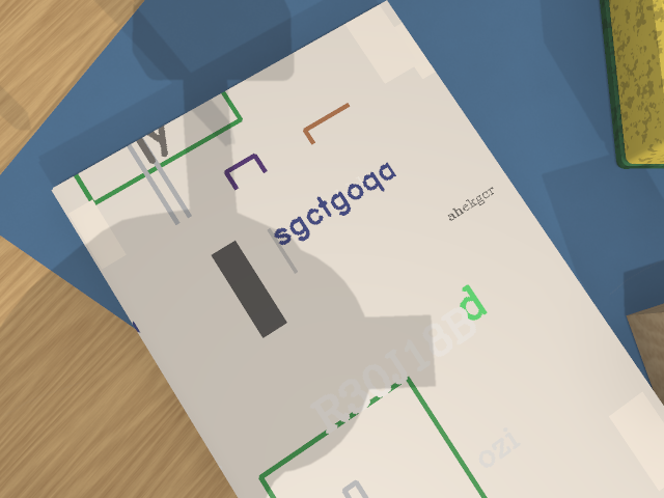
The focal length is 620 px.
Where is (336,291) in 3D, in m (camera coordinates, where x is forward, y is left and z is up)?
(0.228, -0.002, -0.015)

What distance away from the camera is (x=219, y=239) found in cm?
22.7

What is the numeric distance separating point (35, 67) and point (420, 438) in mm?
204

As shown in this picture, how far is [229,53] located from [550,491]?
206 millimetres

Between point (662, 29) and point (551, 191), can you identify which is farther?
point (551, 191)

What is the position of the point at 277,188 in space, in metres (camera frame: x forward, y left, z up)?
(0.232, 0.020, 0.023)

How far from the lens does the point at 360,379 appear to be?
224mm

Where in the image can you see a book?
(363, 292)

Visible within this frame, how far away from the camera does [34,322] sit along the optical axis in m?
0.228

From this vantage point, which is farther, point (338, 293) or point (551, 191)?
point (551, 191)

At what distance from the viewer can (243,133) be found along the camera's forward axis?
23.4 cm

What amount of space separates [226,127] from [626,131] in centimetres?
15.8

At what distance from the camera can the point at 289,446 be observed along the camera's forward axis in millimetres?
218

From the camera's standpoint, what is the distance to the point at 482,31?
26.1cm

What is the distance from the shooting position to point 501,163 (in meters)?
0.252

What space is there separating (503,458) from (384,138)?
12.6cm

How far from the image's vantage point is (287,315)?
0.225 m
